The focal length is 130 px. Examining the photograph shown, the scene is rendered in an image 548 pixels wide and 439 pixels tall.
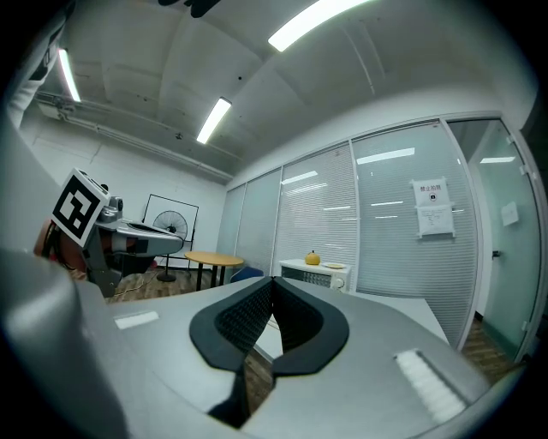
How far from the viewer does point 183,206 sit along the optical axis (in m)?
2.74

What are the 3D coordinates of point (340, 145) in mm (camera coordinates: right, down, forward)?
(803, -855, 1364)

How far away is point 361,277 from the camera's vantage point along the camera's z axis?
0.94 meters

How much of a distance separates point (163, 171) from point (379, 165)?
425.3 centimetres

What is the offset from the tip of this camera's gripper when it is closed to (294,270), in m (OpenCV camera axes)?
(0.156, 0.352, 0.789)

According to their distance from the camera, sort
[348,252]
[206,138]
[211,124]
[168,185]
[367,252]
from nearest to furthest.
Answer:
[367,252] → [348,252] → [211,124] → [206,138] → [168,185]

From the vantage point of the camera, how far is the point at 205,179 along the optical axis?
3293 millimetres

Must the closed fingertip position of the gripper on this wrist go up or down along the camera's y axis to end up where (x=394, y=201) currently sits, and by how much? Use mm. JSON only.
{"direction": "up", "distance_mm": 176}

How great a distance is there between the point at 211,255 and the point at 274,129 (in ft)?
9.35

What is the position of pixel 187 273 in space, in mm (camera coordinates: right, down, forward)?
(-2072, 1388, 2558)

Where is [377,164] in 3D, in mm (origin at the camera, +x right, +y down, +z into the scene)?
(1011, -504, 1025)

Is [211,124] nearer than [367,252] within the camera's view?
No

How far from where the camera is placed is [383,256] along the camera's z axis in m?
0.86

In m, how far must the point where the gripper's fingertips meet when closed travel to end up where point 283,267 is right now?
0.74

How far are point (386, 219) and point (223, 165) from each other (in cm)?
392.8

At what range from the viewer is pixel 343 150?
4.342ft

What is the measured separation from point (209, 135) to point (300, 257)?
2.54 meters

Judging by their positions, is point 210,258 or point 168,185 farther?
point 168,185

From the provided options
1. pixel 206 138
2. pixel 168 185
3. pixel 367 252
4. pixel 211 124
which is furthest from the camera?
pixel 168 185

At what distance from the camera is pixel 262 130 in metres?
2.72

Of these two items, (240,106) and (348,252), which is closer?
(348,252)

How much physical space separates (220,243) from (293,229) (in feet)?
7.23

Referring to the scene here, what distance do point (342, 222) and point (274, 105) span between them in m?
2.46

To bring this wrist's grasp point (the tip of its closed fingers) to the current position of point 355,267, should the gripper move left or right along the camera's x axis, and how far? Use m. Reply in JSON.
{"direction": "right", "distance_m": 0.726}

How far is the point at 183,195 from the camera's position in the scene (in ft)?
9.50

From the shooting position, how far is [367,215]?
1.03m

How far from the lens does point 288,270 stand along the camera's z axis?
823 millimetres
